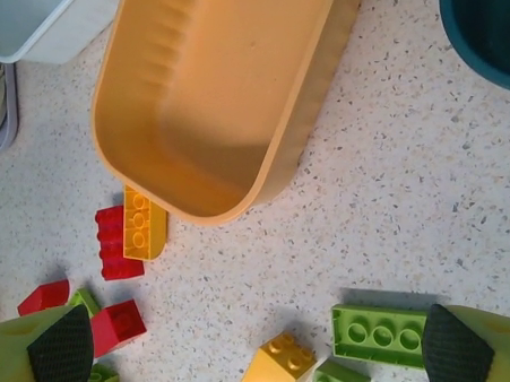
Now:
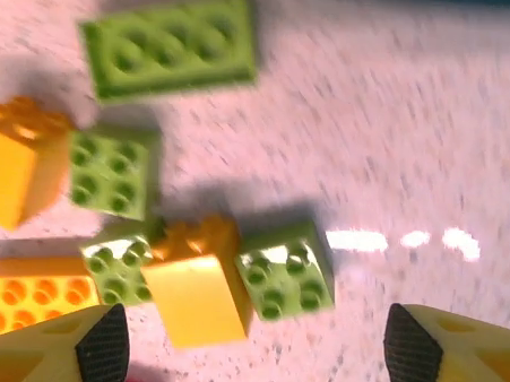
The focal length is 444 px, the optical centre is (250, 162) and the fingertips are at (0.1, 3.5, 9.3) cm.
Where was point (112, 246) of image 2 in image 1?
out of view
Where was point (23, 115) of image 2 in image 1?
[289, 351]
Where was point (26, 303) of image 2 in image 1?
out of view
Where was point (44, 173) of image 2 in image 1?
out of view
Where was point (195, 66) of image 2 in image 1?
[398, 348]
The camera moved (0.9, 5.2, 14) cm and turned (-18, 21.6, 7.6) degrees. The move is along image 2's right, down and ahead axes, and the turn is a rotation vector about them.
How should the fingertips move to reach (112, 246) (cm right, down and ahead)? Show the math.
Same point in image 1: out of view, so can't triangulate
Estimated depth ≈ 18.2 cm
Right of the camera = (x − centre x) × depth / focal length = (112 − 250) × 18.2 / 444 = -5.7 cm
Down from the camera = (y − centre y) × depth / focal length = (246 − 162) × 18.2 / 444 = 3.4 cm
Offset = (right, down, depth) − fingertips = (-5.7, 3.4, 18.2) − (0.1, 3.5, 9.3) = (-5.8, -0.1, 8.9) cm
Would the fingertips close on that exact spot? no
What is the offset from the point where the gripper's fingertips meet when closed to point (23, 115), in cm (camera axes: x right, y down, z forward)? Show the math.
Same point in image 1: (289, 351)
Lens distortion: small
Without the rotation = (289, 351) rotated by (18, -21.6, -7.6) degrees = (135, 208)
Parallax in x = 135 − 23 = 112 px
Pixels from centre = 135 − 250 = -115 px
Depth = (focal length × move right − pixels from centre × move ahead) / parallax = (444 × 0.9 − (-115) × 14) / 112 = (399.6 − (-1610)) / 112 = 2009.6 / 112 = 17.9 cm
Right of the camera = (x − centre x) × depth / focal length = (23 − 250) × 17.9 / 444 = -9.2 cm
Down from the camera = (y − centre y) × depth / focal length = (115 − 162) × 17.9 / 444 = -1.9 cm
Offset = (right, down, depth) − fingertips = (-9.2, -1.9, 17.9) − (0.1, 3.5, 9.3) = (-9.3, -5.4, 8.6) cm
Would the fingertips close on that exact spot? no
